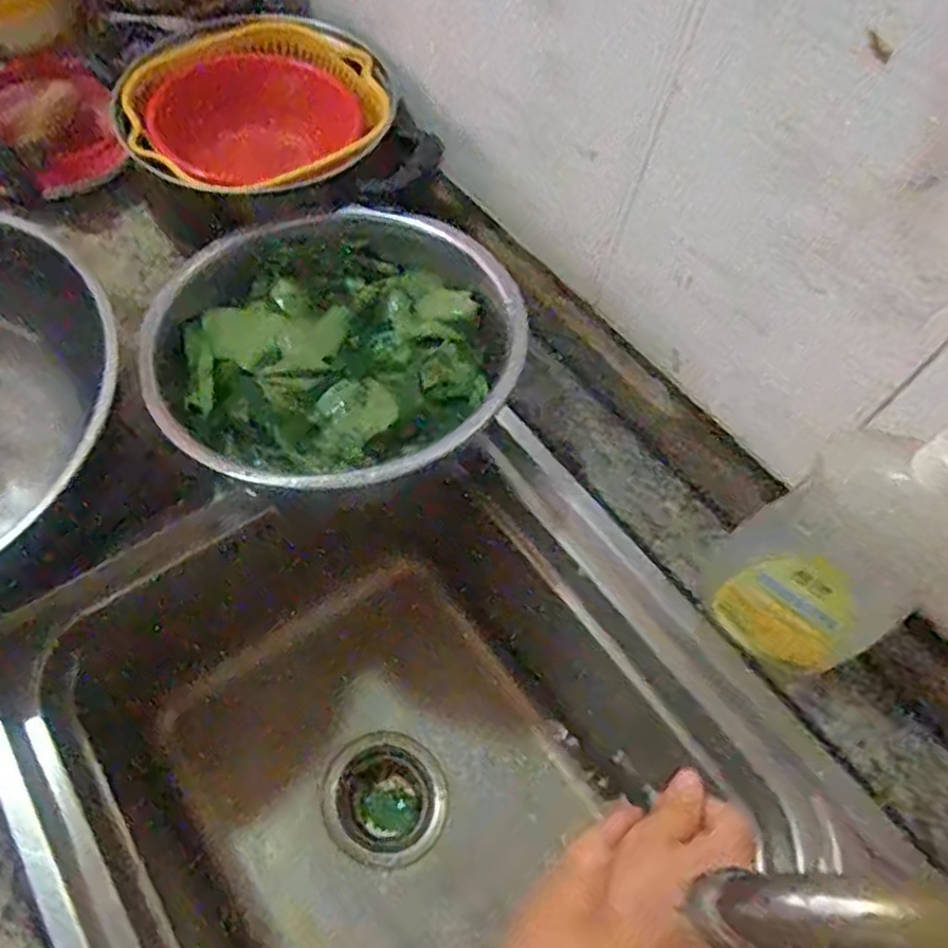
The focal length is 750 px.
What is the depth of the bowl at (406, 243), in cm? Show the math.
Edge pixels: (137, 343), (529, 343)
Real span ≈ 29.0 cm
Span in pixels = 529 - 137 = 392 px
Distance from the camera = focal length × real span / span in pixels = 750 × 29.0 / 392 = 55.5 cm
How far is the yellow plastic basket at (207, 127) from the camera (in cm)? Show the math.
Edge pixels: (120, 139), (387, 75)
Real span ≈ 24.9 cm
Span in pixels = √((387 - 120)² + (139 - 75)²) = 275 px
Distance from the camera = focal length × real span / span in pixels = 750 × 24.9 / 275 = 67.9 cm
